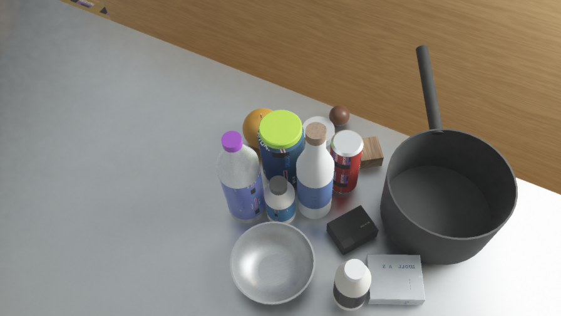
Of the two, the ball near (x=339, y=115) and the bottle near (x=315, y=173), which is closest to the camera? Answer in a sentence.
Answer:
Of the ball near (x=339, y=115) and the bottle near (x=315, y=173), the camera is closer to the bottle.
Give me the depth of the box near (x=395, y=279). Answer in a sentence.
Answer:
The camera's distance to the box near (x=395, y=279) comes out to 77.3 cm.
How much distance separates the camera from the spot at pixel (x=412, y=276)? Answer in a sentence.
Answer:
The spot at pixel (x=412, y=276) appears at a camera distance of 77.5 cm.
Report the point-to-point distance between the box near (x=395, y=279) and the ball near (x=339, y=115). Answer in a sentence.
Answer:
Measured in 3D, the distance from the box near (x=395, y=279) to the ball near (x=339, y=115) is 32.9 cm.
